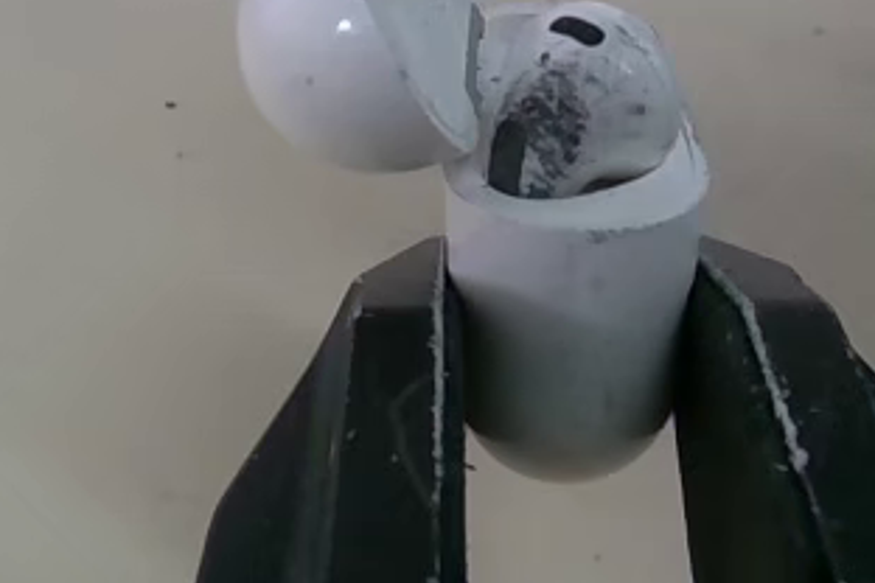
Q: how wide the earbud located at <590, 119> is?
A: 13mm
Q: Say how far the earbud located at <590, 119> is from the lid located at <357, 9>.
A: 19mm
